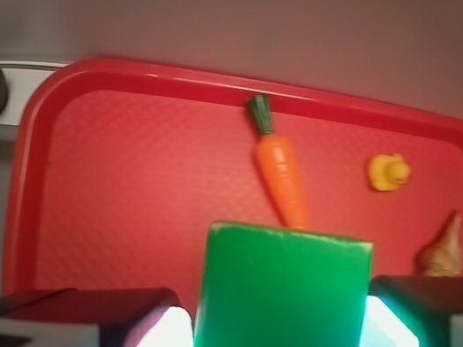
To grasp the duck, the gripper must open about thirty-five millimetres.
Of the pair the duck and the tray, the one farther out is the duck.
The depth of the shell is two hundred fifty-nine millimetres.
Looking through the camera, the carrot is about two hundred thirty millimetres away.
